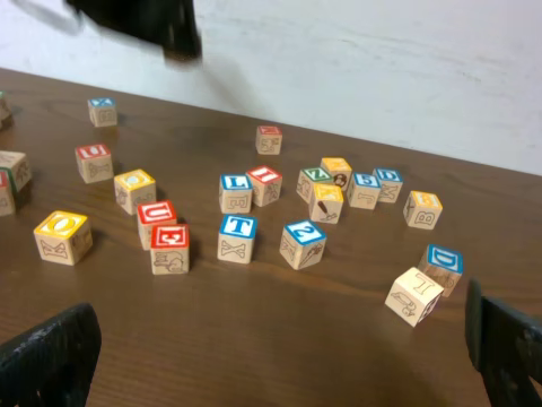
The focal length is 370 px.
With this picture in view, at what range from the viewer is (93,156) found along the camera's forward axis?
15.34 inches

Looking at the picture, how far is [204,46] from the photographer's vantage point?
56.3 cm

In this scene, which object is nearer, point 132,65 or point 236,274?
point 236,274

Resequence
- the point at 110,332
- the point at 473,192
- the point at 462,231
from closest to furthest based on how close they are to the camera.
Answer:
the point at 110,332 < the point at 462,231 < the point at 473,192

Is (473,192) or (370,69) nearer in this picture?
(473,192)

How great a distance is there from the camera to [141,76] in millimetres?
609

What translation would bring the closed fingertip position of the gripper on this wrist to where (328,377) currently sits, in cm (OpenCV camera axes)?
(3.7, 8.4, 15.4)

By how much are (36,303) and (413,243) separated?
34.4 centimetres

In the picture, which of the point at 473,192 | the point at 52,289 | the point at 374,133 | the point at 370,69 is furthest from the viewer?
the point at 374,133

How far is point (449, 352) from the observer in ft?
0.911

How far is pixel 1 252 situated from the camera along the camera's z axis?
304 mm

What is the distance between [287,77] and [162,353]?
0.444m

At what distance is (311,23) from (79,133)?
353 mm

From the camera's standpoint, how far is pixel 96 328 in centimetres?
9.3

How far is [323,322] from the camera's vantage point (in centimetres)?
28.6

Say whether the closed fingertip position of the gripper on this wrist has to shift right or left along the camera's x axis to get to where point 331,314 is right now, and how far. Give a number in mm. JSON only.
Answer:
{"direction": "right", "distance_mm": 47}

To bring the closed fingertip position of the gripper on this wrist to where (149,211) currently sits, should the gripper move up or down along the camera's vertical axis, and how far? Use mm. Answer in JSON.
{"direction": "up", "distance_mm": 27}

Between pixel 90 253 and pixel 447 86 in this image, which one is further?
pixel 447 86

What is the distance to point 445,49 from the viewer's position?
50.2cm

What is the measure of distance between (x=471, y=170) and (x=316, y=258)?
361 mm

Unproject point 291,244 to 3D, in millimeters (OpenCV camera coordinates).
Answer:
(19, 37, 325)

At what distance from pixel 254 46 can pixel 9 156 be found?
353 mm

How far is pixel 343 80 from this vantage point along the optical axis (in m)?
0.552

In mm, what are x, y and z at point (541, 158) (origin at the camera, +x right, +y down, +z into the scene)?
(425, -70, 560)

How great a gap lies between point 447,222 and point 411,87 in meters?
0.223

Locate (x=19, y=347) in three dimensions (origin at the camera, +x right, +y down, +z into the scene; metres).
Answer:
(-0.047, 0.027, 0.070)

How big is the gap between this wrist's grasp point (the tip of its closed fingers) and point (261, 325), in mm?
192
